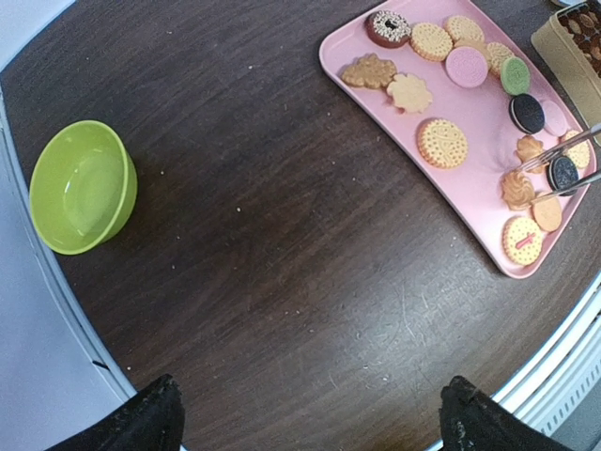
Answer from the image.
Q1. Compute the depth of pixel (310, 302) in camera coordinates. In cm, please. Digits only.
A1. 26.2

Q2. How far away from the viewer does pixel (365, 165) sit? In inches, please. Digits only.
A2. 10.7

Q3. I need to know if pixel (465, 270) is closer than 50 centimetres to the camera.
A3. yes

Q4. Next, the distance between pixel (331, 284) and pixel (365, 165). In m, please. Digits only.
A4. 0.107

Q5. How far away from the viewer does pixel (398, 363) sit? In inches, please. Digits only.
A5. 10.3

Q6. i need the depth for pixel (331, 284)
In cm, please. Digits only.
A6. 26.4

